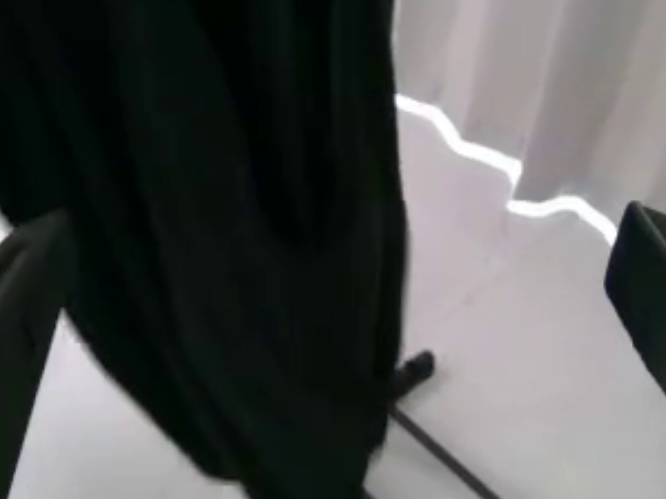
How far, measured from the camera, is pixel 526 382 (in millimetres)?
1288

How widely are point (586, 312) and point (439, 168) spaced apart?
0.458 meters

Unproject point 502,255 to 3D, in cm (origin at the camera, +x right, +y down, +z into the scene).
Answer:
(33.6, 0.9, 147.3)

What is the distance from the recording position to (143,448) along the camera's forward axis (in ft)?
3.896

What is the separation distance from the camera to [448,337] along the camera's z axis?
1.346m

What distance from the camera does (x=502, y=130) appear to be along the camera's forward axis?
5.181ft

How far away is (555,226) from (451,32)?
0.477 metres

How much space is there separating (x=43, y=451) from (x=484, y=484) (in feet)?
2.363

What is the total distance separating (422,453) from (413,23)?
93.3 cm

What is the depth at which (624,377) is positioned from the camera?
1295 millimetres

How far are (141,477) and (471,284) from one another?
0.704 metres

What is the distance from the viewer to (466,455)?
1192 millimetres

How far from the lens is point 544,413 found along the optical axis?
49.05 inches

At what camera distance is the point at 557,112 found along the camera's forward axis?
1.418 m

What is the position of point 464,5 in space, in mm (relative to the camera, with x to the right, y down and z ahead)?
(269, -504, 1506)

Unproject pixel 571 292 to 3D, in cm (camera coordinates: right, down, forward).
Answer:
(45.3, 8.2, 141.5)

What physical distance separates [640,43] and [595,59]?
0.084 meters

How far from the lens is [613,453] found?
1.203 metres
